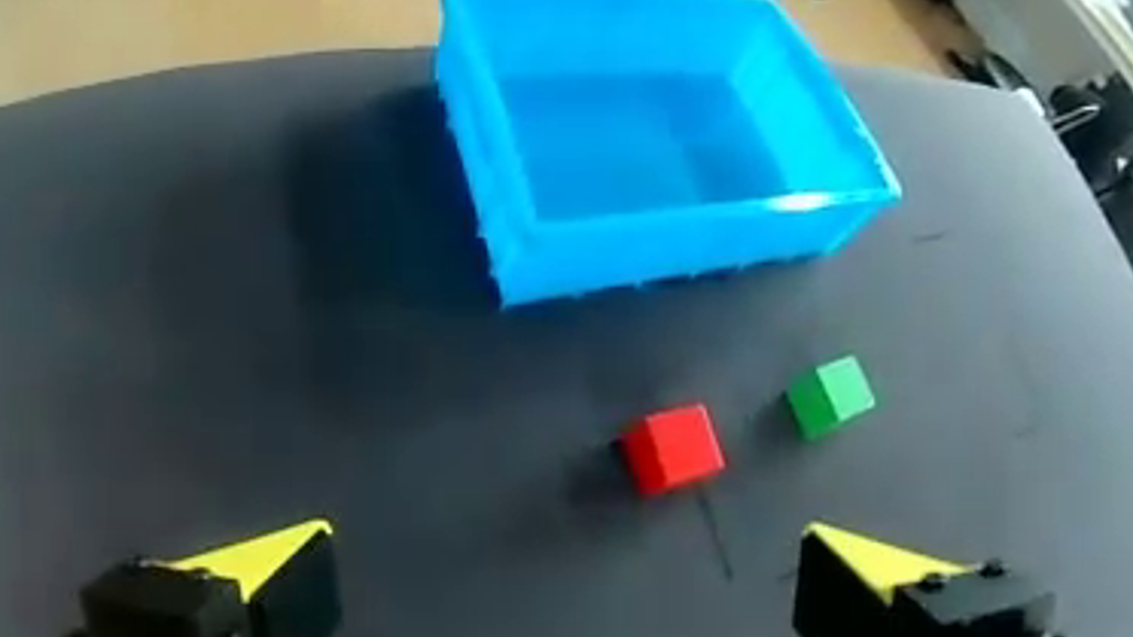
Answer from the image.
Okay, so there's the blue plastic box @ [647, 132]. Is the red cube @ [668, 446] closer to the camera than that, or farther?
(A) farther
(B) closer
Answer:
B
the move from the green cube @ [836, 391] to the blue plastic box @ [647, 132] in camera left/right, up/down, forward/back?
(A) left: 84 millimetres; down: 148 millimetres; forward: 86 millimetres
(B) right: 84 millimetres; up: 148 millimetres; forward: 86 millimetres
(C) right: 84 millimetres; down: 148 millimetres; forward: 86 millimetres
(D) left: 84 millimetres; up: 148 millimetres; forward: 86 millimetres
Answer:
D
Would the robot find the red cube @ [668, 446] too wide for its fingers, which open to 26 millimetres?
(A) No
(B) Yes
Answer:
B
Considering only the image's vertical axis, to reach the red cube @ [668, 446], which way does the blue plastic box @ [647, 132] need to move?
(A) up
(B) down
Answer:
B
